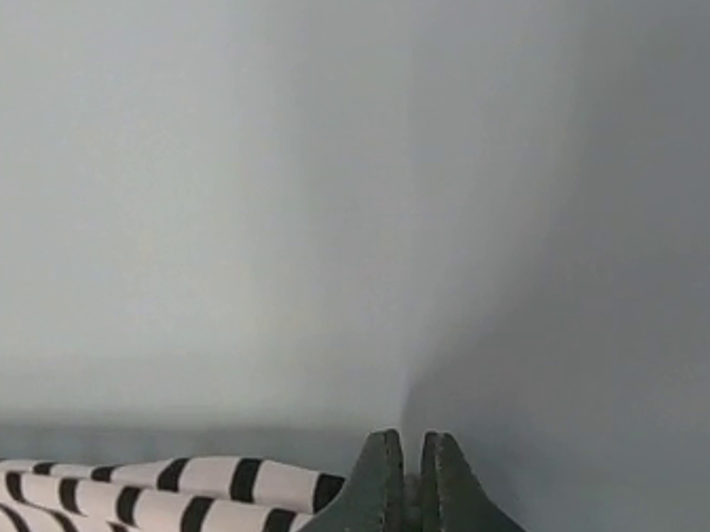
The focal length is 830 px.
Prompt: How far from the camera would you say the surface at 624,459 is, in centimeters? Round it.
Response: 14 centimeters

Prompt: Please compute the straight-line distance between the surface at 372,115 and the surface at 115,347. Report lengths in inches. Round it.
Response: 3 inches

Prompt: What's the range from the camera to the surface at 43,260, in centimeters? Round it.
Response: 20 centimeters

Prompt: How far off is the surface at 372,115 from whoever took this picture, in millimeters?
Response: 155 millimeters

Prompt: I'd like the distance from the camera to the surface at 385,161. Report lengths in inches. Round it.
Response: 6 inches

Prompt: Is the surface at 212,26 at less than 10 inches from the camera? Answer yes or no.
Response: Yes

